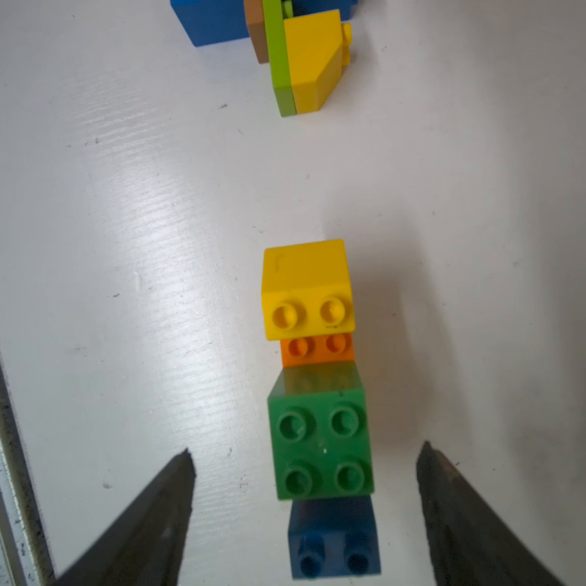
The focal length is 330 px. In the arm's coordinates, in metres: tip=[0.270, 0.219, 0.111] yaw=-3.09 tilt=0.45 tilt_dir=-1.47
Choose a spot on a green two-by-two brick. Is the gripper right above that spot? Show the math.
Green two-by-two brick: pixel (319, 437)
Spot straight below the gripper: (300, 448)
Error right in the picture ~ 0.006 m
Error up in the picture ~ 0.004 m
Picture right, in the arm's axes = (cos(yaw), sin(yaw)) = (cos(-3.09), sin(-3.09)) = (-0.999, -0.052)
Picture up, in the arm's axes = (-sin(yaw), cos(yaw)) = (0.052, -0.999)
Move = error right * picture right + error up * picture up = 0.006 * (-0.999, -0.052) + 0.004 * (0.052, -0.999) = (-0.006, -0.004) m
New position = tip + move = (0.270, 0.219) + (-0.006, -0.004) = (0.264, 0.215) m
Length of the move = sqrt((-0.006)**2 + (-0.004)**2) = 0.007 m
Lined up (within 0.02 m)? 0.007 < 0.02, so yes
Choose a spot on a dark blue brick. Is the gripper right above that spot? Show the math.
Dark blue brick: pixel (331, 537)
Spot straight below the gripper: (300, 448)
Error right in the picture ~ 0.011 m
Error up in the picture ~ -0.034 m
Picture right, in the arm's axes = (cos(yaw), sin(yaw)) = (cos(-3.09), sin(-3.09)) = (-0.999, -0.052)
Picture up, in the arm's axes = (-sin(yaw), cos(yaw)) = (0.052, -0.999)
Move = error right * picture right + error up * picture up = 0.011 * (-0.999, -0.052) + (-0.034) * (0.052, -0.999) = (-0.013, 0.033) m
New position = tip + move = (0.270, 0.219) + (-0.013, 0.033) = (0.257, 0.252) m
Length of the move = sqrt((-0.013)**2 + 0.033**2) = 0.035 m
Lined up (within 0.02 m)? 0.035 >= 0.02, so no
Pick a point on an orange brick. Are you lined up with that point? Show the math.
Orange brick: pixel (317, 349)
Spot straight below the gripper: (300, 448)
Error right in the picture ~ 0.006 m
Error up in the picture ~ 0.027 m
Picture right, in the arm's axes = (cos(yaw), sin(yaw)) = (cos(-3.09), sin(-3.09)) = (-0.999, -0.052)
Picture up, in the arm's axes = (-sin(yaw), cos(yaw)) = (0.052, -0.999)
Move = error right * picture right + error up * picture up = 0.006 * (-0.999, -0.052) + 0.027 * (0.052, -0.999) = (-0.005, -0.027) m
New position = tip + move = (0.270, 0.219) + (-0.005, -0.027) = (0.265, 0.192) m
Length of the move = sqrt((-0.005)**2 + (-0.027)**2) = 0.027 m
Lined up (within 0.02 m)? 0.027 >= 0.02, so no
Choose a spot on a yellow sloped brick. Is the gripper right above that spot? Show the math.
Yellow sloped brick: pixel (305, 283)
Spot straight below the gripper: (300, 448)
Error right in the picture ~ 0.002 m
Error up in the picture ~ 0.053 m
Picture right, in the arm's axes = (cos(yaw), sin(yaw)) = (cos(-3.09), sin(-3.09)) = (-0.999, -0.052)
Picture up, in the arm's axes = (-sin(yaw), cos(yaw)) = (0.052, -0.999)
Move = error right * picture right + error up * picture up = 0.002 * (-0.999, -0.052) + 0.053 * (0.052, -0.999) = (0.001, -0.053) m
New position = tip + move = (0.270, 0.219) + (0.001, -0.053) = (0.271, 0.166) m
Length of the move = sqrt(0.001**2 + (-0.053)**2) = 0.053 m
Lined up (within 0.02 m)? 0.053 >= 0.02, so no
